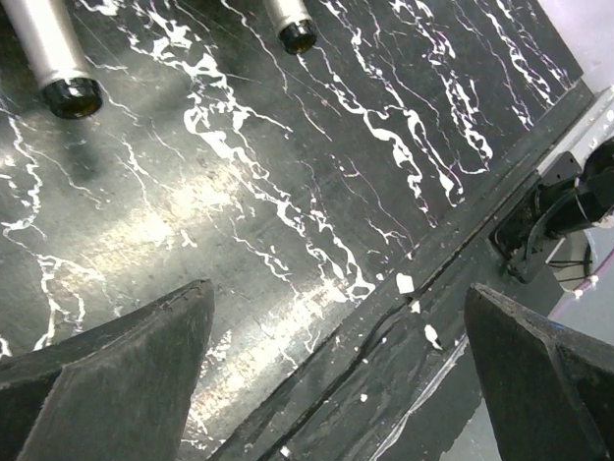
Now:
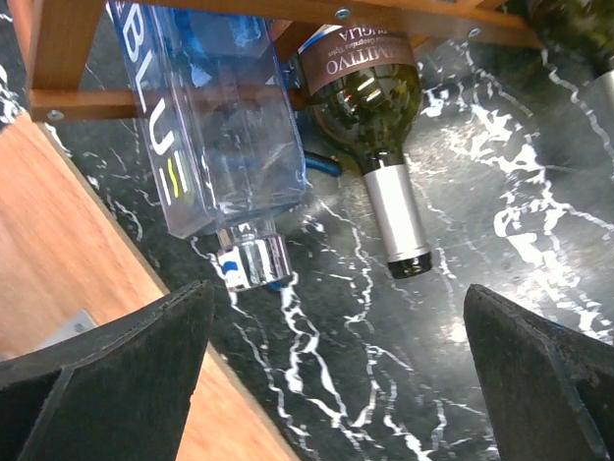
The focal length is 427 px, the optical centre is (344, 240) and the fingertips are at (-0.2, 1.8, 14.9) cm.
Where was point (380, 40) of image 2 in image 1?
out of view
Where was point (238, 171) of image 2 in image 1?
out of view
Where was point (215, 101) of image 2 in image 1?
out of view
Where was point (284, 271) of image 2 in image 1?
out of view
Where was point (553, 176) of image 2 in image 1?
[234, 83]
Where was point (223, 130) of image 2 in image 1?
out of view
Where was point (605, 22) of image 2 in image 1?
out of view
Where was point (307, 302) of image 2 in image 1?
out of view
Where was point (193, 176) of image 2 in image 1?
out of view
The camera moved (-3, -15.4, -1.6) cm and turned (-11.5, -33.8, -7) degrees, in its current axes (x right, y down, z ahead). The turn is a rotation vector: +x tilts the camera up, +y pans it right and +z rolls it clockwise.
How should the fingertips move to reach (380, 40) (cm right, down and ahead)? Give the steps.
Same point in image 1: out of view, so can't triangulate
Depth by eye ≈ 23.8 cm
Right of the camera = (x − centre x) × depth / focal length = (380 − 344) × 23.8 / 427 = 2.0 cm
Down from the camera = (y − centre y) × depth / focal length = (40 − 240) × 23.8 / 427 = -11.1 cm
From the fingertips = (right, down, depth) − fingertips = (2.0, -11.1, 23.8) − (-0.2, 1.8, 14.9) = (2.2, -12.9, 8.9) cm
Between the fingers? no
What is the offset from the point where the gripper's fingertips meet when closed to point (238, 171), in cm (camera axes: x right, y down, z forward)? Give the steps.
Same point in image 1: out of view, so can't triangulate
Depth by eye ≈ 19.2 cm
Right of the camera = (x − centre x) × depth / focal length = (238 − 344) × 19.2 / 427 = -4.8 cm
Down from the camera = (y − centre y) × depth / focal length = (171 − 240) × 19.2 / 427 = -3.1 cm
From the fingertips = (right, down, depth) − fingertips = (-4.8, -3.1, 19.2) − (-0.2, 1.8, 14.9) = (-4.6, -4.9, 4.3) cm
Between the fingers? no
